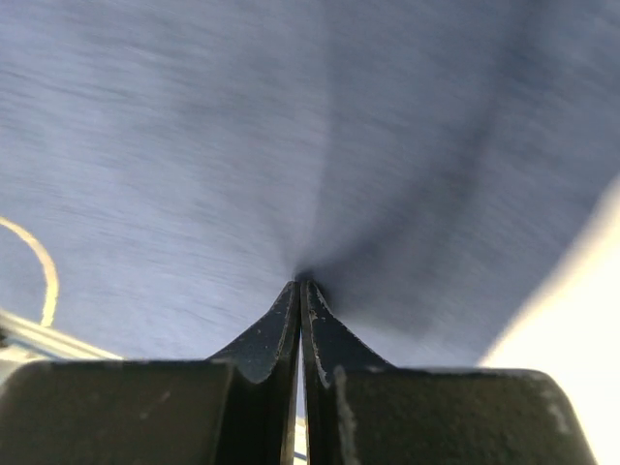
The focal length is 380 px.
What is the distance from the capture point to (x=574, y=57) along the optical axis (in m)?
0.067

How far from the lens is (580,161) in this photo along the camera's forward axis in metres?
0.079

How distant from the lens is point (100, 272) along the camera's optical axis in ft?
0.642

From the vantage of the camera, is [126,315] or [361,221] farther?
[126,315]

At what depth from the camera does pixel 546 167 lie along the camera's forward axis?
83mm

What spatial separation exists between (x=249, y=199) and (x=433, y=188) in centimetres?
5.6

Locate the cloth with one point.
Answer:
[194, 144]

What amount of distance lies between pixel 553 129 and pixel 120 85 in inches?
4.25

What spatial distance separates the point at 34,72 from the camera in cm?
11.2

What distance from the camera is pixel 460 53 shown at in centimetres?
7.2

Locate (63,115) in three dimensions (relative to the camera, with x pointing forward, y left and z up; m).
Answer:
(0.121, 0.079, 0.039)

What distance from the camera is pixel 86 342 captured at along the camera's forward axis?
11.42 inches

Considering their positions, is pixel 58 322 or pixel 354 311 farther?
pixel 58 322

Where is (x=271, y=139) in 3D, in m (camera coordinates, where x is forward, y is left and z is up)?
(0.102, 0.010, 0.026)

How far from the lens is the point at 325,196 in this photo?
11.0cm

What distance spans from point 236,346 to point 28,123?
0.112 metres

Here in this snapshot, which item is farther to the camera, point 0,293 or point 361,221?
point 0,293

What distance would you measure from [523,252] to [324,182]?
0.057m
